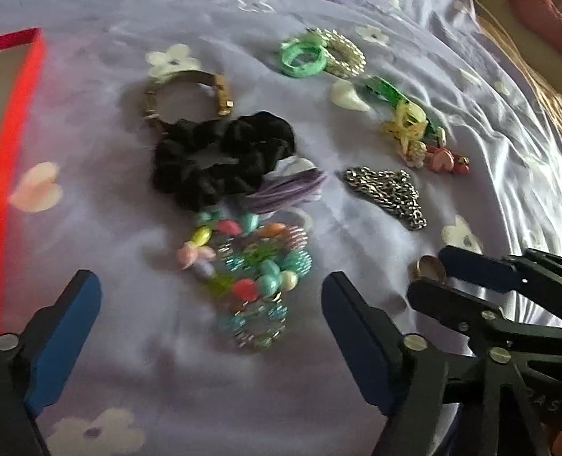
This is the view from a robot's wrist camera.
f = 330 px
Query: Please report the distance between the lens and point (x=40, y=50). In millimetres, please. Tell me briefly.
Result: In camera coordinates, point (x=40, y=50) has a depth of 189 millimetres.
Query: Is the distance from the camera to point (x=82, y=427) greater than the distance to point (x=9, y=111)? Answer yes or no.
Result: No.
Query: What depth does the camera see point (x=74, y=427) at in millimetres? Tell me briefly.
Result: The depth of point (x=74, y=427) is 95 millimetres.
